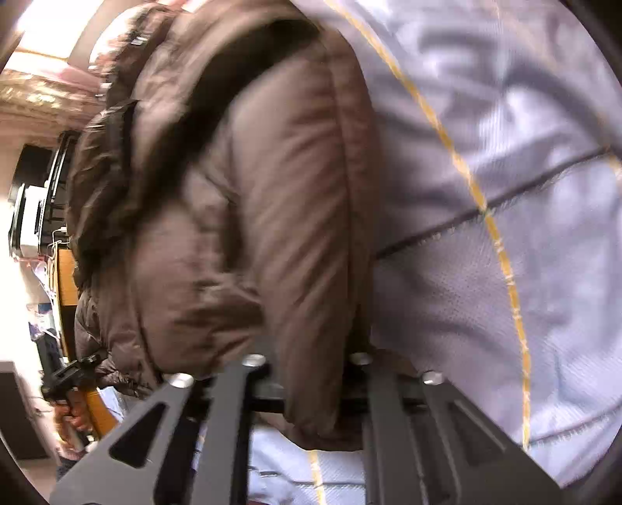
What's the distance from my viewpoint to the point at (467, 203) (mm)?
I'd estimate 100 millimeters.
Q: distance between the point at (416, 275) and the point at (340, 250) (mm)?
Looks like 70 millimeters.
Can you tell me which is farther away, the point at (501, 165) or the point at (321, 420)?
It would be the point at (501, 165).
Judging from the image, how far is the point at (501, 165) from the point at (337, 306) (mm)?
Roughly 115 millimeters.
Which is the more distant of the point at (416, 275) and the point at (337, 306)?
It would be the point at (416, 275).
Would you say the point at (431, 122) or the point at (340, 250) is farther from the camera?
The point at (431, 122) is further.
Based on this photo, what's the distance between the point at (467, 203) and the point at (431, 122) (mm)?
Best guess: 50 millimeters.
